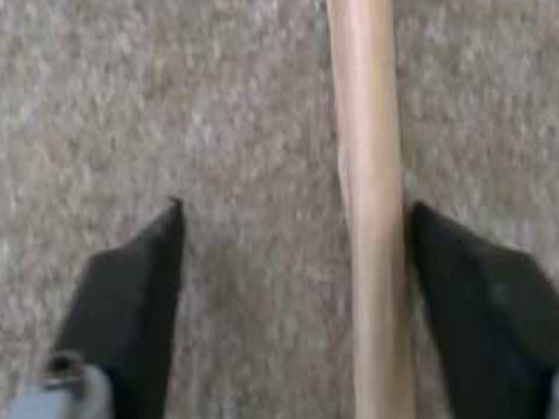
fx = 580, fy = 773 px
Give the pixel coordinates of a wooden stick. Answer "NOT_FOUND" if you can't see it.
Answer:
(371, 219)
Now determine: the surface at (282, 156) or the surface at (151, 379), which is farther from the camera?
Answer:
The surface at (282, 156).
